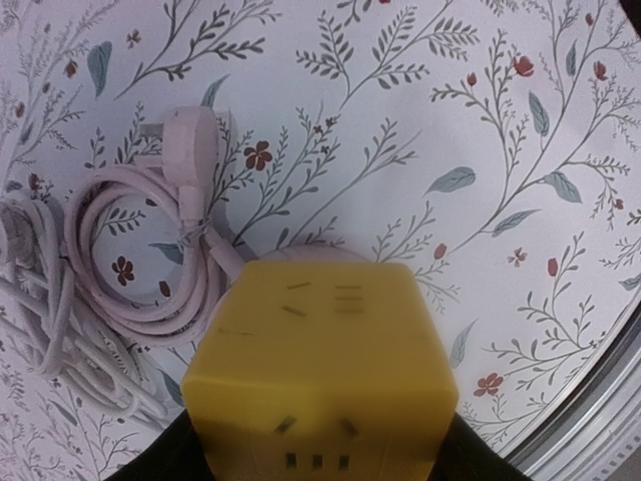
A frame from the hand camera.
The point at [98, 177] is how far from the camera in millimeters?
about 156 millimetres

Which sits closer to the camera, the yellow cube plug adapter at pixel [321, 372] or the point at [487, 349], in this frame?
the yellow cube plug adapter at pixel [321, 372]

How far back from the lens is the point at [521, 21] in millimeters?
about 133 millimetres

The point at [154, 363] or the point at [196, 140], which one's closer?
the point at [196, 140]

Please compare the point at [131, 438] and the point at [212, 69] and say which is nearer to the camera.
the point at [212, 69]

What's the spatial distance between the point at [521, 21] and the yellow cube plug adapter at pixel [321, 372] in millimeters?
about 188 millimetres

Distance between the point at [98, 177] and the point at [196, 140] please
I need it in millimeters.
about 70 millimetres

